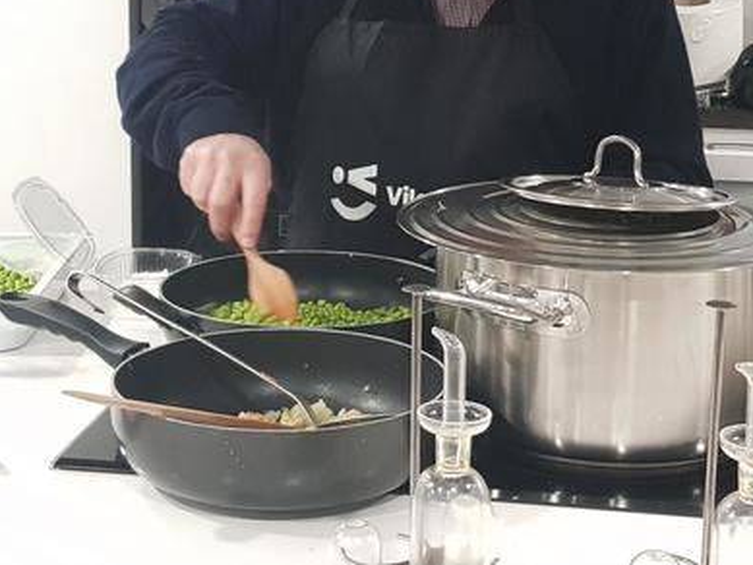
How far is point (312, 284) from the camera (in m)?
1.472
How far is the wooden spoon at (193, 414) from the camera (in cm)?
105.9
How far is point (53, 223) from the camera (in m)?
1.555
